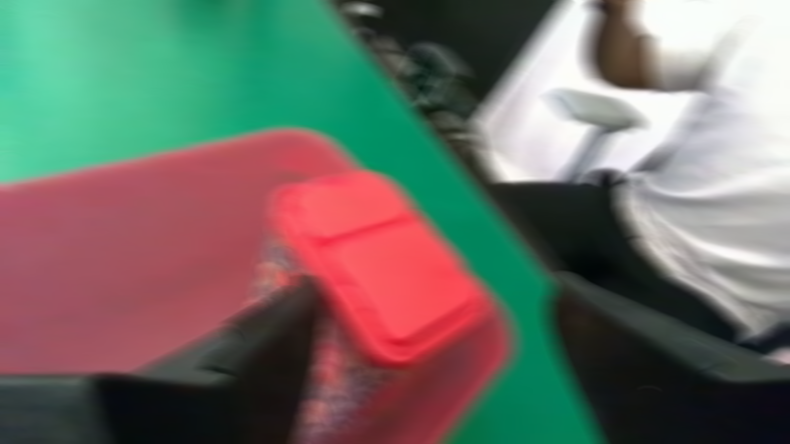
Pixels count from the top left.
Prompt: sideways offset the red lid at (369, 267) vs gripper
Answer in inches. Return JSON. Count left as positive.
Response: {"left_in": 0.7}

